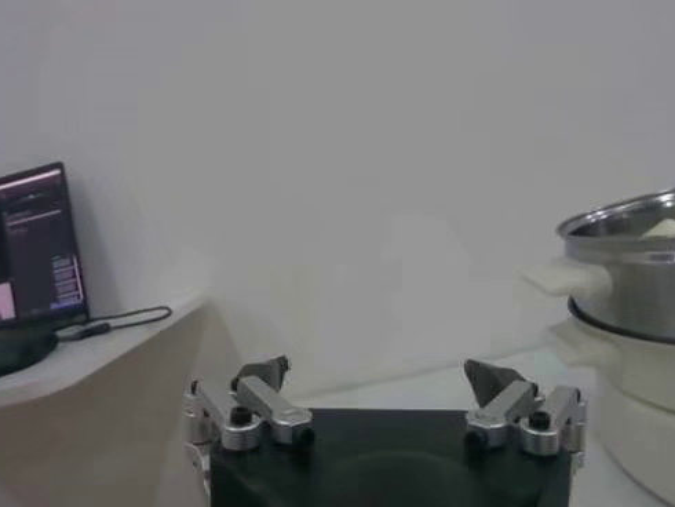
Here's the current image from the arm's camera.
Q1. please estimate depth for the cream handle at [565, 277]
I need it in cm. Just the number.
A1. 35.8

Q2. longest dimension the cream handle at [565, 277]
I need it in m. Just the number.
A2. 0.071

